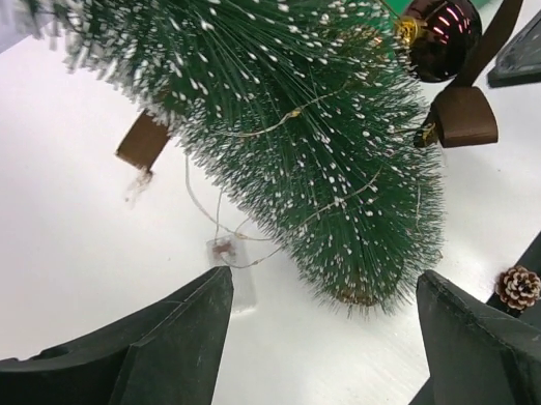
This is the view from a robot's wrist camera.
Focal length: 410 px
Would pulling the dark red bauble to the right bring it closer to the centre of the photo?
no
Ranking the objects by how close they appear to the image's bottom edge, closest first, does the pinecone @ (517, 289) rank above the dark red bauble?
yes
